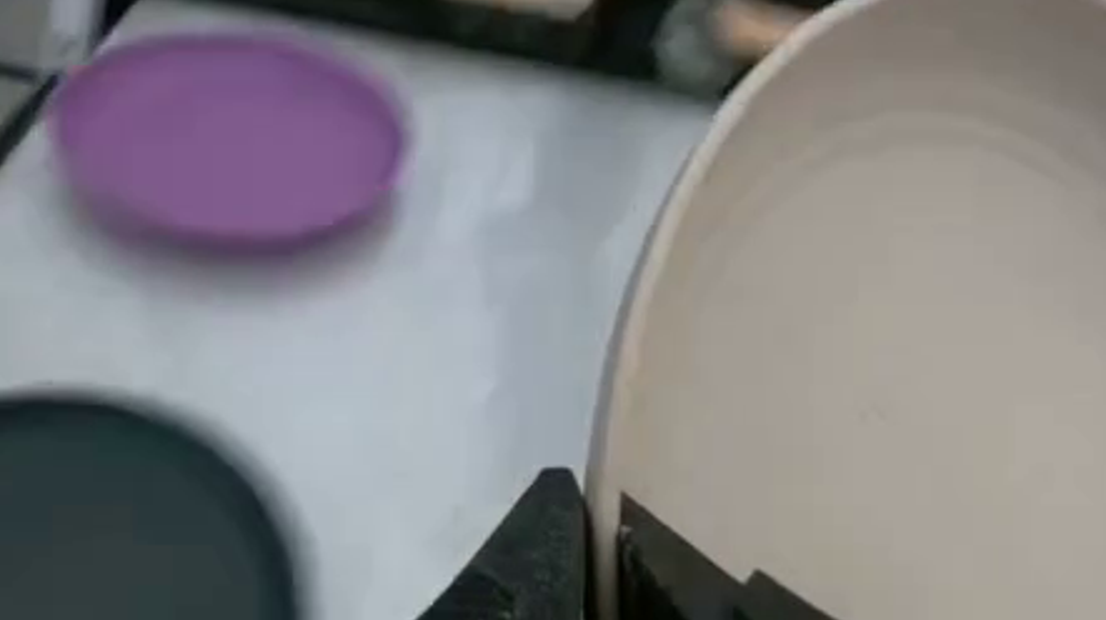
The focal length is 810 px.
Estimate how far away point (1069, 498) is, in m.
0.16
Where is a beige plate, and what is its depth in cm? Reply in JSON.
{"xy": [952, 381], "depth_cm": 15.6}
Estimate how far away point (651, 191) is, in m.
0.50
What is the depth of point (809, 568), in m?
0.14
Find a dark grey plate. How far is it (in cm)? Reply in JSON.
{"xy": [18, 533], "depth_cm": 29.4}
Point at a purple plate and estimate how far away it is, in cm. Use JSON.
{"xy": [228, 138], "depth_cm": 46.4}
